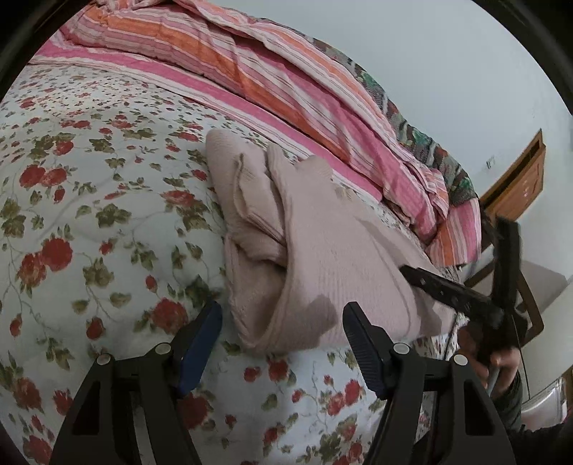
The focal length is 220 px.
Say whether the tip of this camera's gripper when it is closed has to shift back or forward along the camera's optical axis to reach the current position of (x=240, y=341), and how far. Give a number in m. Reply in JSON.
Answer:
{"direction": "back", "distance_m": 0.024}

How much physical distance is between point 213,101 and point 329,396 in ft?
1.396

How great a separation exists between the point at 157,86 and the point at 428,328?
528 mm

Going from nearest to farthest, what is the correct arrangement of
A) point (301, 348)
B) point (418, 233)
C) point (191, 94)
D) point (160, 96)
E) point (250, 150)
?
point (301, 348), point (250, 150), point (160, 96), point (191, 94), point (418, 233)

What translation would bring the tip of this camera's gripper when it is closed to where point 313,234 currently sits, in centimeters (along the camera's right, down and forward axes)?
(2.0, -4.5, 1.5)

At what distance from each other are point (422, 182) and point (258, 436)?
71.7cm

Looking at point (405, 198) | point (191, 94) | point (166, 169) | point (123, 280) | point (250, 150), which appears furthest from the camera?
point (405, 198)

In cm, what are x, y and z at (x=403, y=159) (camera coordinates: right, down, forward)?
(34.5, -25.5, 52.5)

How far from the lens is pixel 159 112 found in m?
0.193

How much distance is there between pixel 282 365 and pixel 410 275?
0.186 m

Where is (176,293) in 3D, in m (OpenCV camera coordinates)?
(-0.053, 0.022, 0.099)

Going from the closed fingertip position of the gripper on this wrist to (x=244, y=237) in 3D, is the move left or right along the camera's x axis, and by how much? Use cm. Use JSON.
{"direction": "left", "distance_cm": 2.2}

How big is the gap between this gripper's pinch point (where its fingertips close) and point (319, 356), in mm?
43

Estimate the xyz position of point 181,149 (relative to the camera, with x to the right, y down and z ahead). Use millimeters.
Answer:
(-93, -92, 172)

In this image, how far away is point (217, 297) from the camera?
0.113 meters

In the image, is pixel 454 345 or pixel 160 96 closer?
pixel 160 96

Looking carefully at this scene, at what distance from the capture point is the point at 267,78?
0.336m

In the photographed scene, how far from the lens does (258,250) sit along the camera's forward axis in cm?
12.4

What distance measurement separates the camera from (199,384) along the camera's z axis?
0.272 feet

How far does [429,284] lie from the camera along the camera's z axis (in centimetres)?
19.5

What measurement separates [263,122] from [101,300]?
0.393 meters

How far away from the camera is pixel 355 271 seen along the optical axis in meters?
0.155

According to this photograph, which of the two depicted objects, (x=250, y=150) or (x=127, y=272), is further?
(x=250, y=150)

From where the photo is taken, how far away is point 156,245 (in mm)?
104

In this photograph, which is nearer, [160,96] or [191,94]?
[160,96]

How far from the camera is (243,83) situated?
33.9cm

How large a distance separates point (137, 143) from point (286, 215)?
0.465 ft
